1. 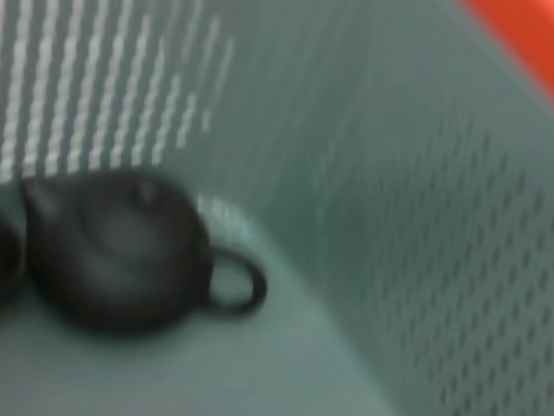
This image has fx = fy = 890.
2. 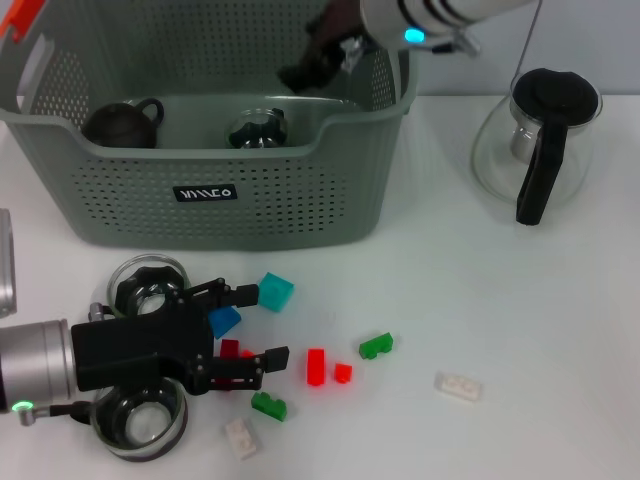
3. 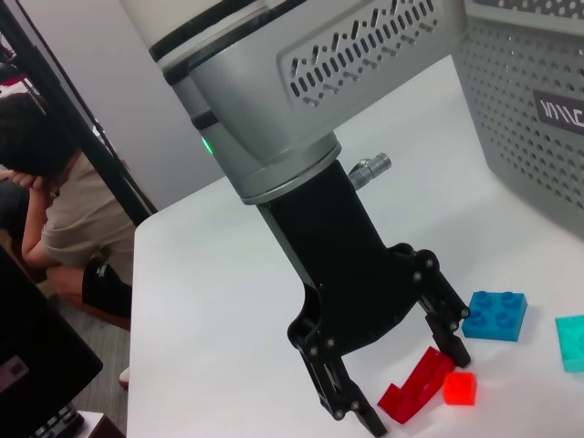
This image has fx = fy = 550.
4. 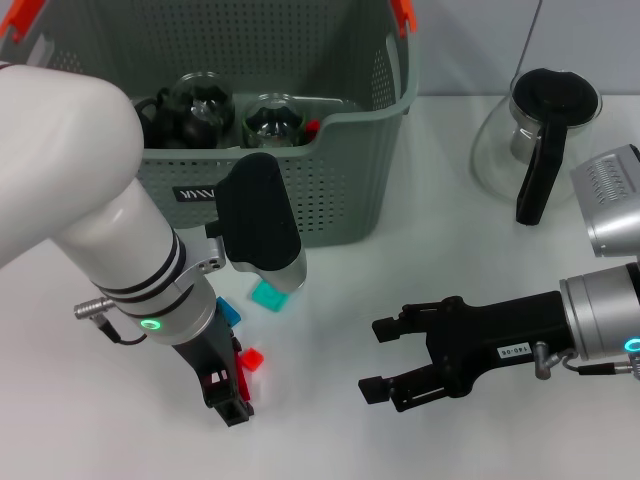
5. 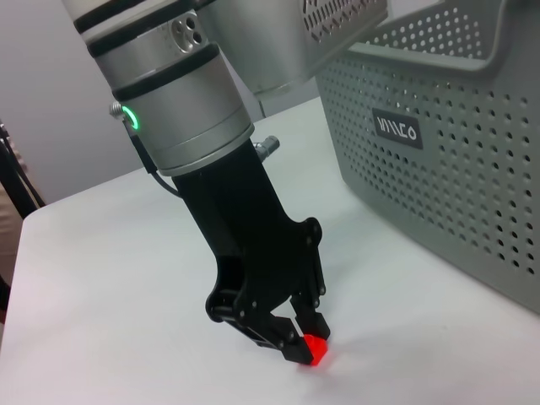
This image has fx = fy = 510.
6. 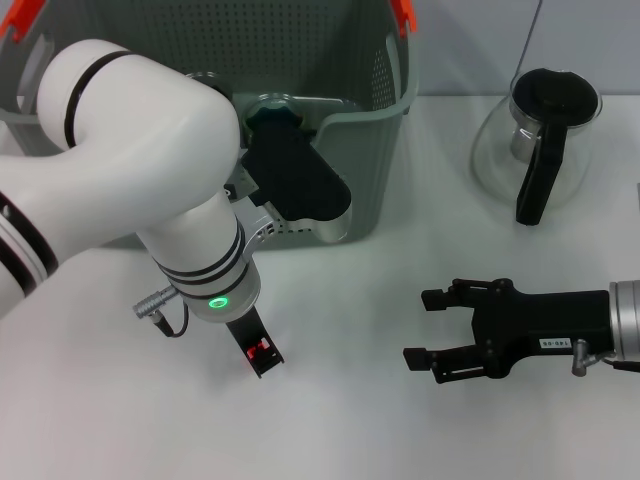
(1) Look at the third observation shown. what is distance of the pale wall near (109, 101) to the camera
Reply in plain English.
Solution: Estimated at 79.6 centimetres.
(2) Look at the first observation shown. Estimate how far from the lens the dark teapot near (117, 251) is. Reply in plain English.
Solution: I'd say 38.3 centimetres.
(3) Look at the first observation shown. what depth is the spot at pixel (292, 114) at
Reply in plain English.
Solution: Close to 44.1 centimetres.
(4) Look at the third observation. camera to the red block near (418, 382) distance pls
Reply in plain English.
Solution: 32.4 centimetres.
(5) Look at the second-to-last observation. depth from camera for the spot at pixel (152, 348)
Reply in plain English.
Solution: Roughly 38.7 centimetres.
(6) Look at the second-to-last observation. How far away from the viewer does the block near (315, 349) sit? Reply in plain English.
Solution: 32.7 centimetres from the camera.
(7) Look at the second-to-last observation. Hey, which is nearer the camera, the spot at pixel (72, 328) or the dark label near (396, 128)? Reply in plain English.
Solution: The dark label near (396, 128) is nearer.
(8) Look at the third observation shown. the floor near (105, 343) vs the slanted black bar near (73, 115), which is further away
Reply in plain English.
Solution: The floor is farther.
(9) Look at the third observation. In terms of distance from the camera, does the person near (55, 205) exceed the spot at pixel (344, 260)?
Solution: yes
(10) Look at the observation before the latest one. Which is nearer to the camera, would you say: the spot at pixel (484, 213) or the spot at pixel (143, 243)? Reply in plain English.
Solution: Looks like the spot at pixel (484, 213).
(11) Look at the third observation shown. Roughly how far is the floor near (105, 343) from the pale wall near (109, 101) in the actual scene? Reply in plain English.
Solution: Roughly 136.6 centimetres.
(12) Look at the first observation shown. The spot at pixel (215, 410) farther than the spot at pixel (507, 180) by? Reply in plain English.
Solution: Around 6.0 centimetres deeper.
